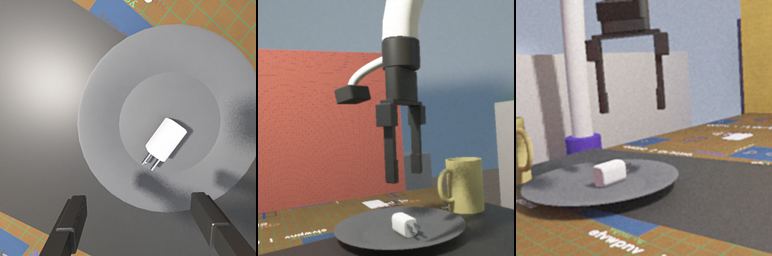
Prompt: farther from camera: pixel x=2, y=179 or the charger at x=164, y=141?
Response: The more distant is pixel x=2, y=179.

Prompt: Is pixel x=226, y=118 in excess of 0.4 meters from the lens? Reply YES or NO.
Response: NO.

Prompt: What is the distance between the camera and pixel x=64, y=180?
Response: It's 0.235 meters away.

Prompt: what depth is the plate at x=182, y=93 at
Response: The camera is 0.215 meters from the plate at x=182, y=93.

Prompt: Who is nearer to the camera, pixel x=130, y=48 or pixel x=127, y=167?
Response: Pixel x=130, y=48 sits closer.

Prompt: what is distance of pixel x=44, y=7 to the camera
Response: Around 0.201 meters.

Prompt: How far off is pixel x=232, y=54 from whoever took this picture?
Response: It's about 0.198 meters away.

